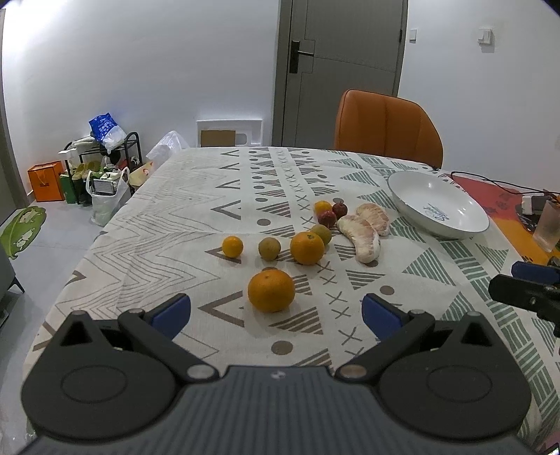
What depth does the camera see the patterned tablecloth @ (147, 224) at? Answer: 0.339 m
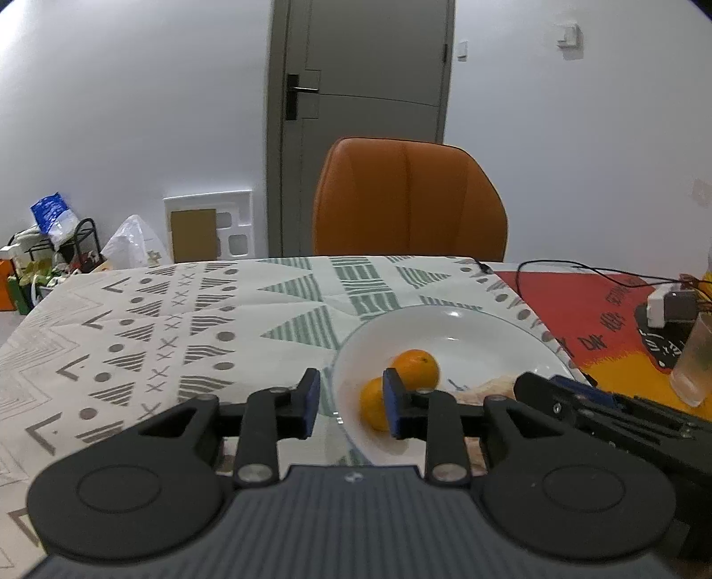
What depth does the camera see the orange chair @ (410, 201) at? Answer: 0.750 m
